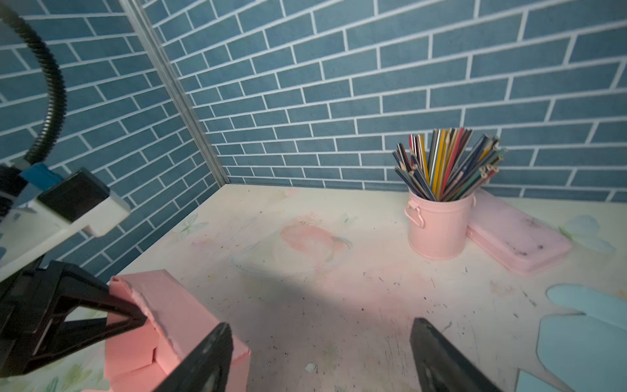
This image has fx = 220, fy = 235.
> quick q: the surface at (x=339, y=37) farther from cam than the surface at (x=407, y=356)? True or false?
True.
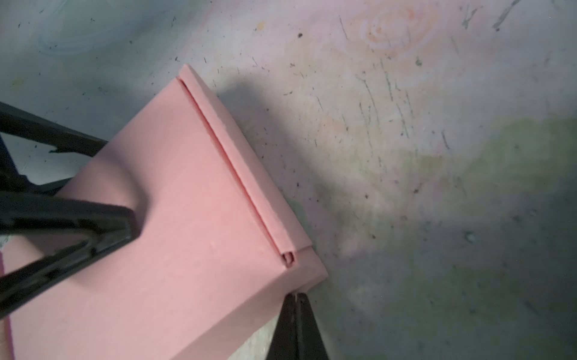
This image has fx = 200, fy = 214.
> quick q: the surface at (x=221, y=76) farther from cam than the surface at (x=109, y=324)? True or false?
True.
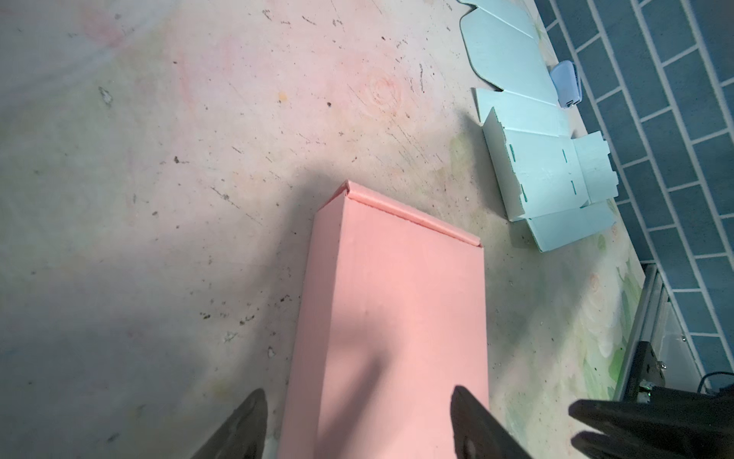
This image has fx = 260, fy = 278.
> quick q: the surface at (x=407, y=18) farther from cam than the surface at (x=299, y=420)? True or false?
True.
